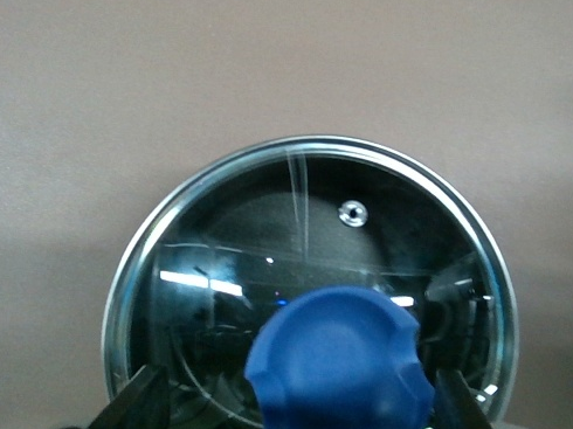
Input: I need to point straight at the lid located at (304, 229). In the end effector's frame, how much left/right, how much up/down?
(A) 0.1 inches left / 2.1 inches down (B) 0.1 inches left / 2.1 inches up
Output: (B) 0.1 inches left / 2.1 inches up
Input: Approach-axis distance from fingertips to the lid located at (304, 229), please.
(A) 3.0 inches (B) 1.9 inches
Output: (A) 3.0 inches
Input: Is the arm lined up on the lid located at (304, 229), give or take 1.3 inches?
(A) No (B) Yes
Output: (A) No
